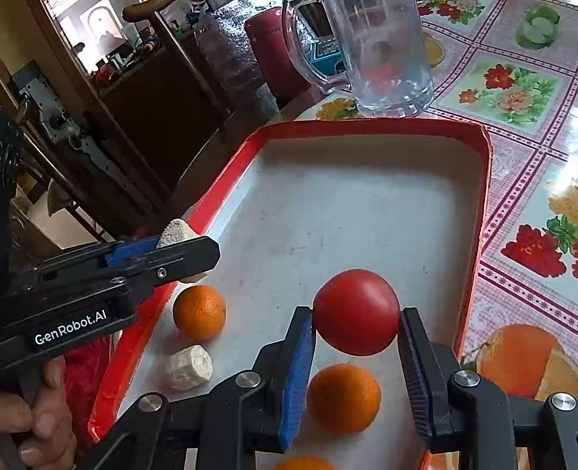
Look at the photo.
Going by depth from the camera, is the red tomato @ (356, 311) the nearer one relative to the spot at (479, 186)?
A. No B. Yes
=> B
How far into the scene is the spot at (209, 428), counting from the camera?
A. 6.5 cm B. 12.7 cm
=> A
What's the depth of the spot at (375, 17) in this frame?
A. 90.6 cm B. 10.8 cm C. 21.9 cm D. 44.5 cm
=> C
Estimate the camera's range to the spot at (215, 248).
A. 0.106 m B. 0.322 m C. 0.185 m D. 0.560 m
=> C
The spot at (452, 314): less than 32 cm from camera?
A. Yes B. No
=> A
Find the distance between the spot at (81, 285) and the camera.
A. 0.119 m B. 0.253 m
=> A
